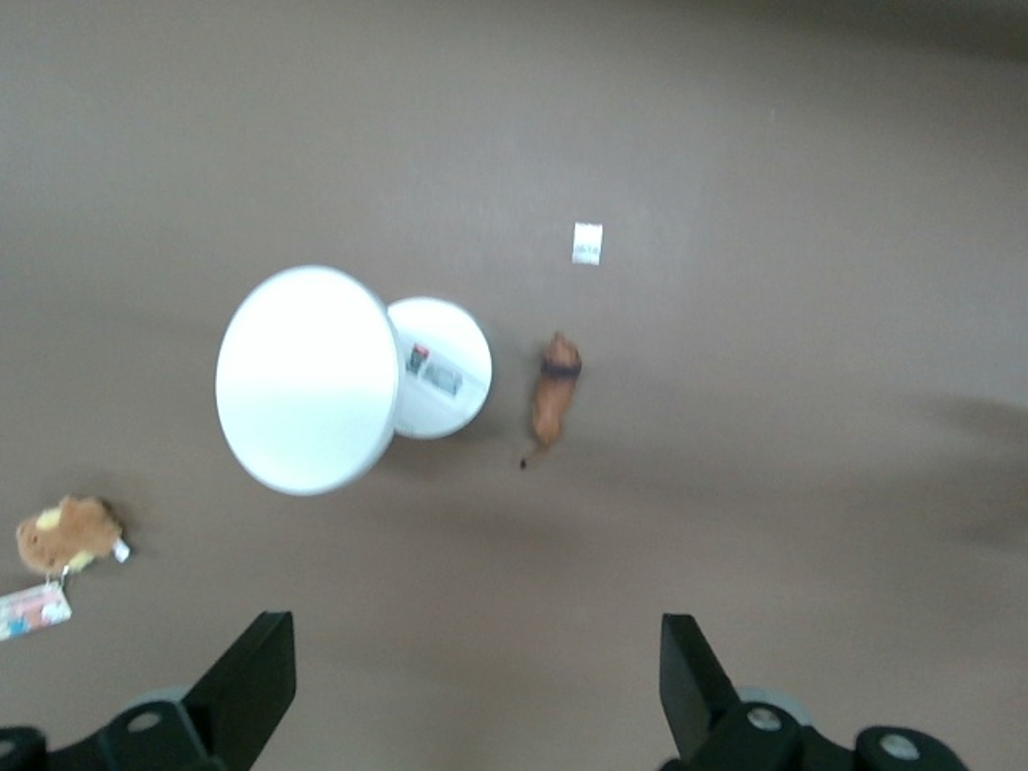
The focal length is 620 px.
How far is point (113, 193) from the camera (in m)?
0.540
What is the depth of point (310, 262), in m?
0.549
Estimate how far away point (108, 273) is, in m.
0.550
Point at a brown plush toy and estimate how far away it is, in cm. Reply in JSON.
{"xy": [73, 534], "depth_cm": 55.4}
